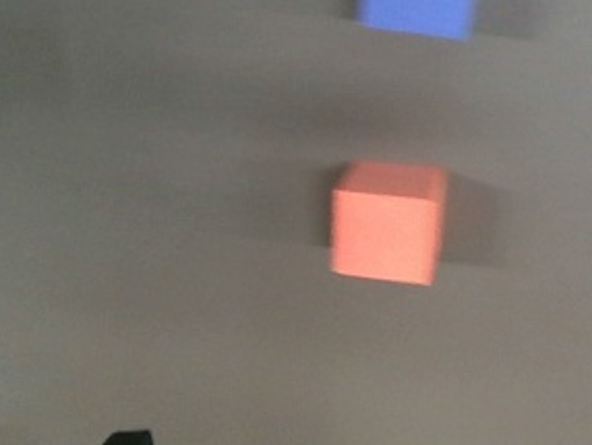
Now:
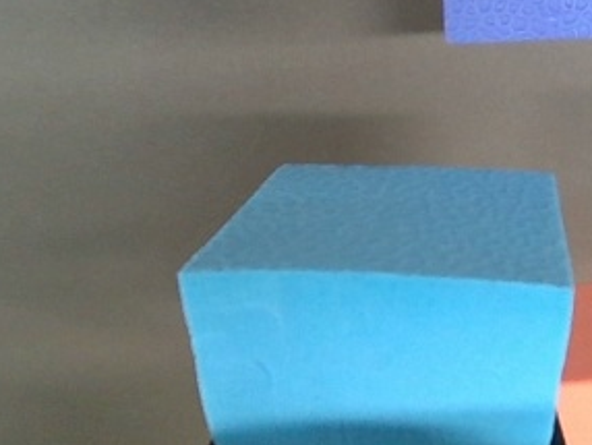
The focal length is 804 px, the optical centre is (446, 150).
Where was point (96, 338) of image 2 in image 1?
[170, 148]
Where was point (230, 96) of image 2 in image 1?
[266, 33]
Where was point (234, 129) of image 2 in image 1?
[265, 50]
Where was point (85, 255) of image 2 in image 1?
[175, 102]
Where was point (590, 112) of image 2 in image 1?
[443, 75]
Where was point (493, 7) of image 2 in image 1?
[384, 13]
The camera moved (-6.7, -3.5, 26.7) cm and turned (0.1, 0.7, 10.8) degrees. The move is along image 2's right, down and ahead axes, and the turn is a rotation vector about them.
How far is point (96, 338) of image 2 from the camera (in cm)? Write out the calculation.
Match in image 1: (170, 148)
Lens distortion: small
Without the rotation = (170, 148) rotated by (-0.1, -0.7, -10.8) degrees = (164, 202)
Parallax in y = 202 - 338 = -136 px
Pixels from centre = 202 - 150 = 52 px
Depth = (focal length × move down - pixels from centre × move ahead) / parallax = (804 × (-3.5) - 52 × 26.7) / (-136) = (-2814 - 1388.4) / (-136) = -4202.4 / (-136) = 30.9 cm
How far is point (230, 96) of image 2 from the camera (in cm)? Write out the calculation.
Match in image 1: (266, 33)
Lens distortion: small
Without the rotation = (266, 33) rotated by (-0.1, -0.7, -10.8) degrees = (237, 71)
Parallax in y = 71 - 96 = -25 px
Pixels from centre = 71 - 150 = -79 px
Depth = (focal length × move down - pixels from centre × move ahead) / parallax = (804 × (-3.5) - (-79) × 26.7) / (-25) = (-2814 - (-2109.3)) / (-25) = -704.7 / (-25) = 28.2 cm
